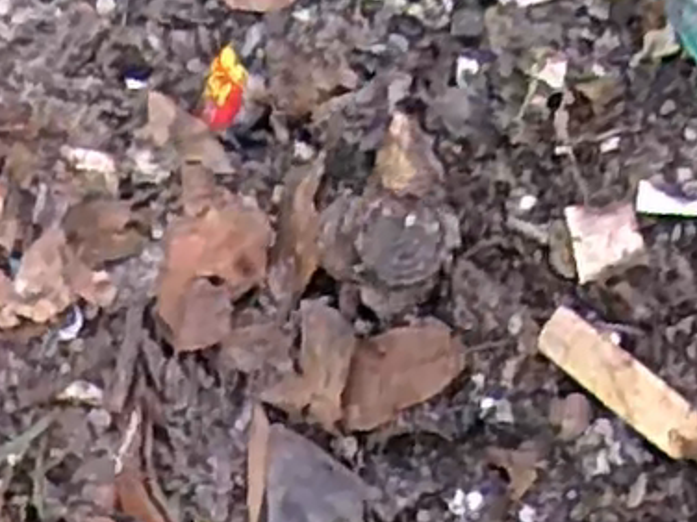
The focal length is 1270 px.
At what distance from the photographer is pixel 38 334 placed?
856mm

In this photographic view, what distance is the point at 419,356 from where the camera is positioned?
0.800 metres

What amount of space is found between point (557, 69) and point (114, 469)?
448 mm

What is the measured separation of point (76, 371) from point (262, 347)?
4.98 inches

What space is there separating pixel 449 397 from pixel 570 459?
0.120 metres

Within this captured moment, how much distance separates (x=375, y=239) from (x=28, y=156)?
0.332m

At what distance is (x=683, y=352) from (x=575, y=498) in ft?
0.482

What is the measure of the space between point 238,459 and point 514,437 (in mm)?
190

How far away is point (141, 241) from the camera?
881mm

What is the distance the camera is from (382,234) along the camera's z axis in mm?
723

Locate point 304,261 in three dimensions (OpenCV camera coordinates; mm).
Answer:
(-27, 1, 815)

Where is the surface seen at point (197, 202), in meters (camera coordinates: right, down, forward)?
(-0.103, -0.040, 0.880)

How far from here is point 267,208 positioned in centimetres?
88.5

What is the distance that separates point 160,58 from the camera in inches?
38.49

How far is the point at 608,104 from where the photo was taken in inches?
39.11

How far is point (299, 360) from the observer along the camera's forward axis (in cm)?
82.3

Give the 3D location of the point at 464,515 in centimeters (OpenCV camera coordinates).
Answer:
(7.9, 17.4, 86.0)

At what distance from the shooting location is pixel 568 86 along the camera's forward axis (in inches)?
38.78
